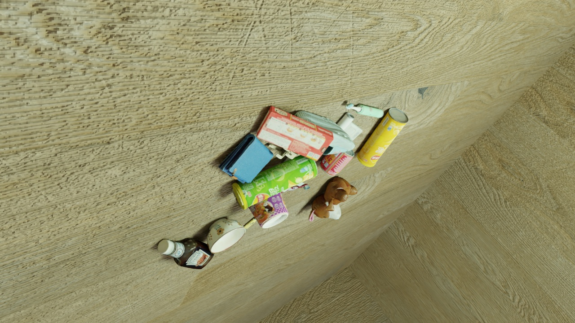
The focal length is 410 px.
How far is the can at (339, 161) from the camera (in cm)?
124.7
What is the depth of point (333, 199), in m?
1.446
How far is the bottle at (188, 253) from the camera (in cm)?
110.4
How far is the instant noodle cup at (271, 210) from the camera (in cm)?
112.8
